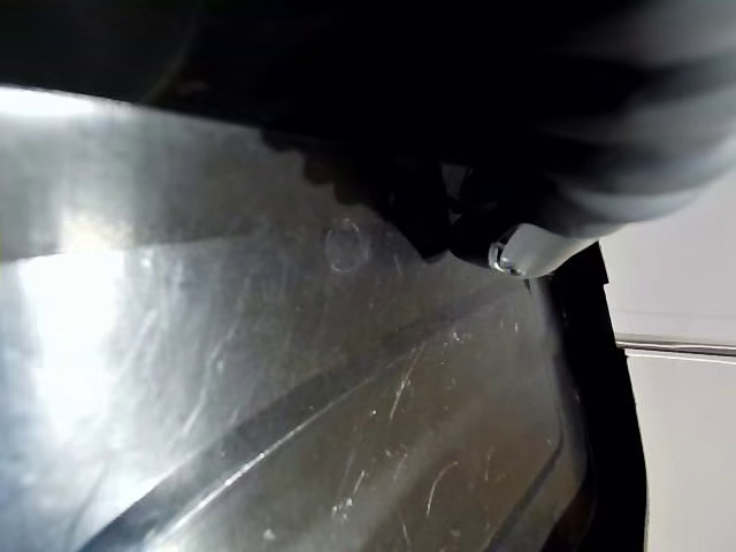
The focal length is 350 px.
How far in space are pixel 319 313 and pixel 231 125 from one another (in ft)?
0.156

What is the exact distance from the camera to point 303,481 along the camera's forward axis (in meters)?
0.076

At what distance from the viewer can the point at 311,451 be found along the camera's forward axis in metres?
0.078

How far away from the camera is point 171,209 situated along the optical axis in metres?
0.070

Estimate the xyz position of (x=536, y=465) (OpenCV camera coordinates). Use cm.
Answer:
(6.9, 7.8, 15.1)

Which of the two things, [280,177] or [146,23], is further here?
[280,177]

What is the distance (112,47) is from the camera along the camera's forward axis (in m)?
0.064

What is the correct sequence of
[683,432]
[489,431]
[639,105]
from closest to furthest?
[639,105] < [489,431] < [683,432]

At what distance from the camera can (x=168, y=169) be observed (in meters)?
0.072

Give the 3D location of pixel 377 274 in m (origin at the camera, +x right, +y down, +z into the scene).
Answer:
(0.000, -0.003, 0.100)

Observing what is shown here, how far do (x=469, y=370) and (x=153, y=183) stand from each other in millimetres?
110

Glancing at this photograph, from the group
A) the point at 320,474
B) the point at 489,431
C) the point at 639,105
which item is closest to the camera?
the point at 639,105

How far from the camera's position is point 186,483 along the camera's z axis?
61 millimetres

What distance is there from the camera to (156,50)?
0.065m

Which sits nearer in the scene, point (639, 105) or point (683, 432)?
point (639, 105)

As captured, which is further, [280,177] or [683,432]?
[683,432]

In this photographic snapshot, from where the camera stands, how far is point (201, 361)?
6.7cm

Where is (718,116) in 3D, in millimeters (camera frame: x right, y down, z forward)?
(51, -25, 51)

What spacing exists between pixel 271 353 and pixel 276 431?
1.6cm

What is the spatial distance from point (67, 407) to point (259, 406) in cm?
3.2

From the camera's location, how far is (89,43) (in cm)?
6.1

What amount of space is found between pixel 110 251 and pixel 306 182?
4.3cm
